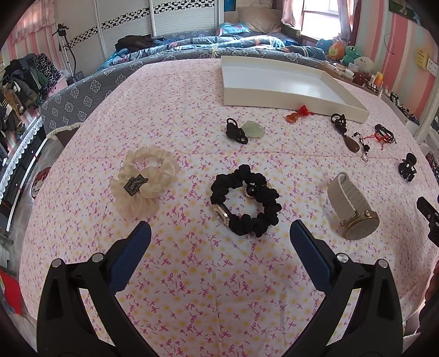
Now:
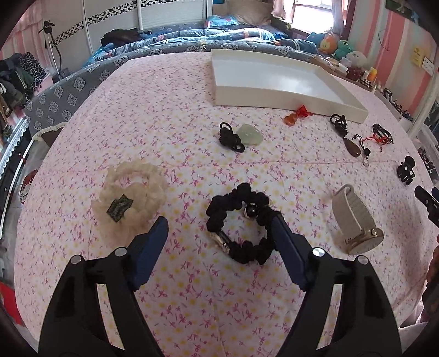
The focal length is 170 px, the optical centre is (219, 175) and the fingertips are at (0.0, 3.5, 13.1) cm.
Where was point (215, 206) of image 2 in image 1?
[219, 183]
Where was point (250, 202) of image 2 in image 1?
[250, 182]
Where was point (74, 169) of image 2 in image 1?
[94, 156]
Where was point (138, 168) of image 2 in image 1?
[154, 154]
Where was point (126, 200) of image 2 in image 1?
[142, 179]
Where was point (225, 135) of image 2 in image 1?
[231, 129]
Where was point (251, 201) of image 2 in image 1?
[251, 181]
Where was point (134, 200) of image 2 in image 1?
[148, 179]
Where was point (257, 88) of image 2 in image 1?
[262, 90]
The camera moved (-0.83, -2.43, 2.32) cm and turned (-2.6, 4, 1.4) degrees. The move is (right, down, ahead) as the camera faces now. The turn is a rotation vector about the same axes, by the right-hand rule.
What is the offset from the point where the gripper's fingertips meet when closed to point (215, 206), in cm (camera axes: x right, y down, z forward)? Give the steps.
Same point in image 1: (219, 183)
Lens distortion: small
With the camera's turn undone = (219, 183) rotated by (2.6, -4, -1.4) degrees = (207, 175)
Shift in y = 175 - 206 = -31 px
Pixels from centre = 175 - 175 = 0 px
Depth = (focal length × move down - pixels from centre × move ahead) / shift = (170 × (-2.43) - 0 × 2.32) / (-31) = (-413.1 - 0) / (-31) = -413.1 / (-31) = 13.3 cm
Right of the camera = (x - centre x) × depth / focal length = (215 - 219) × 13.3 / 170 = -0.3 cm
Down from the camera = (y - centre y) × depth / focal length = (206 - 175) × 13.3 / 170 = 2.4 cm
From the fingertips = (right, down, depth) - fingertips = (-0.3, 2.4, 13.3) - (0.0, 3.5, 13.1) = (-0.3, -1.1, 0.2) cm
Is that point where the fingertips would close? maybe
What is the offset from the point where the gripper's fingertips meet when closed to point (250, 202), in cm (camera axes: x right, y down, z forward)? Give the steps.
Same point in image 1: (250, 182)
Lens distortion: small
With the camera's turn undone = (250, 182) rotated by (2.6, -4, -1.4) degrees = (238, 174)
Shift in y = 174 - 202 = -28 px
Pixels from centre = 174 - 175 = -1 px
Depth = (focal length × move down - pixels from centre × move ahead) / shift = (170 × (-2.43) - (-1) × 2.32) / (-28) = (-413.1 - (-2.32)) / (-28) = -410.78 / (-28) = 14.7 cm
Right of the camera = (x - centre x) × depth / focal length = (250 - 219) × 14.7 / 170 = 2.7 cm
Down from the camera = (y - centre y) × depth / focal length = (202 - 175) × 14.7 / 170 = 2.3 cm
From the fingertips = (right, down, depth) - fingertips = (2.7, 2.3, 14.7) - (0.0, 3.5, 13.1) = (2.7, -1.2, 1.6) cm
Is that point where the fingertips would close? no
